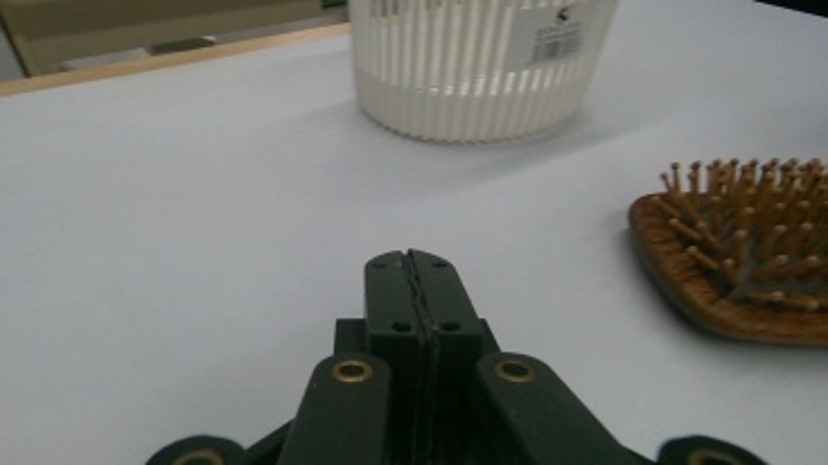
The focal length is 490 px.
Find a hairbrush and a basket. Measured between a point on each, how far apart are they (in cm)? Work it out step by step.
Hairbrush: pixel (745, 265), depth ~ 17.2 cm
Basket: pixel (474, 62), depth ~ 24.4 cm
Difference in the image plane ~ 12.8 cm
Depth difference = 24.4 - 17.2 = 7.2 cm
Straight-line distance = sqrt(difference in the image plane**2 + depth difference**2) = sqrt(12.8**2 + 7.2**2) = 14.7 cm
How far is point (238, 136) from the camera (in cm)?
29.4
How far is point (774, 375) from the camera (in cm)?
16.3
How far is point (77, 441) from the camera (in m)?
0.149
